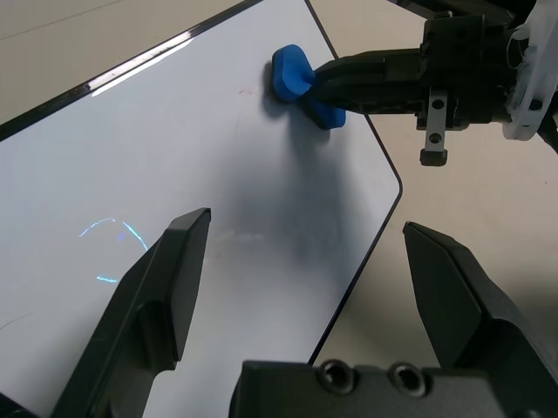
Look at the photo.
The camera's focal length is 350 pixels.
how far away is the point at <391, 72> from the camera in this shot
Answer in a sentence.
The point at <391, 72> has a depth from the camera of 21.1 cm.
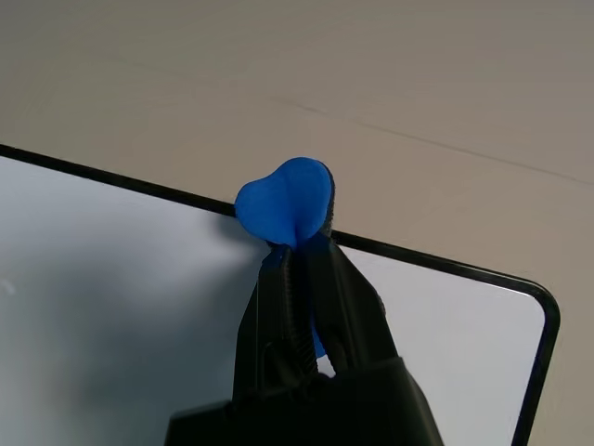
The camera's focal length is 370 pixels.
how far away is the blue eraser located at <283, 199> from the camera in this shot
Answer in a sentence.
The blue eraser located at <283, 199> has a depth from the camera of 12.5 cm.
